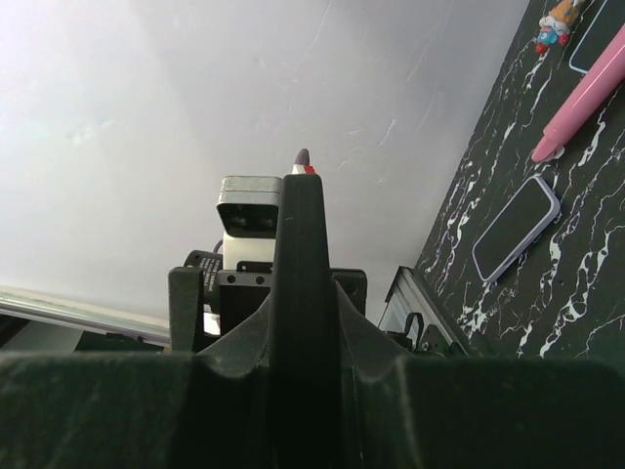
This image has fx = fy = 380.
Next: overall length of the phone near <532, 207>. Answer in mm.
155
